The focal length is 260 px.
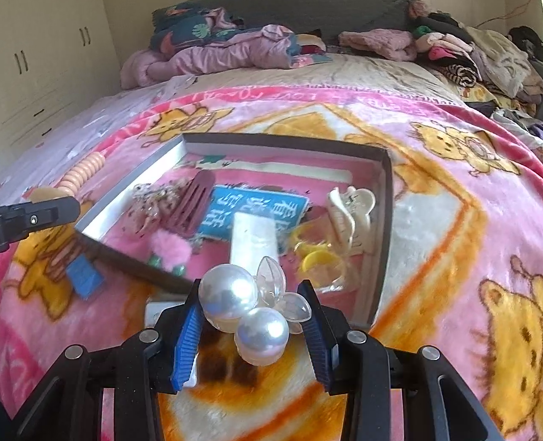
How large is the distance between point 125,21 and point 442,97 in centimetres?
290.2

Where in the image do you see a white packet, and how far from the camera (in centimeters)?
[153, 308], 17.6 centimeters

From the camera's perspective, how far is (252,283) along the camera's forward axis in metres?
0.097

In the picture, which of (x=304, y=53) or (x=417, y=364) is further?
(x=304, y=53)

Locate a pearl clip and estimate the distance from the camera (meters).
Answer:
(229, 291), 0.092 meters

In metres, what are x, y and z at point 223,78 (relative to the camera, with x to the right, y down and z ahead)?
(-0.202, -0.634, 1.017)

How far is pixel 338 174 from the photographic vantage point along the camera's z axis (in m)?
0.309

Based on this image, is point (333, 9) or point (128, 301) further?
point (333, 9)

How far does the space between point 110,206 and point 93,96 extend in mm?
2651

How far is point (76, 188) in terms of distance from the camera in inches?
6.06

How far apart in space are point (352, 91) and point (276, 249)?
57.2 cm

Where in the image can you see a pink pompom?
(169, 250)

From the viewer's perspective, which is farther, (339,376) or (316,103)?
(316,103)

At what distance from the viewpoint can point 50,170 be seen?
0.493 metres

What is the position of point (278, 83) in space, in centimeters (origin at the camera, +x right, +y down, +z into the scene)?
(3.0, -46.7, 80.1)

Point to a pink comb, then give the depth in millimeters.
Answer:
(191, 198), 270 millimeters

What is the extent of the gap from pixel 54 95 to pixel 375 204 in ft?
8.697

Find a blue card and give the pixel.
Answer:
[254, 209]

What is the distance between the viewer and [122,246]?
25.1 cm

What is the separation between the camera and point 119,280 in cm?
21.8

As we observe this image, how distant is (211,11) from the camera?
3.880 ft

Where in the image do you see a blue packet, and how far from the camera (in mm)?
[84,277], 195 mm

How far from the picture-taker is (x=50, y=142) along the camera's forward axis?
0.776 metres
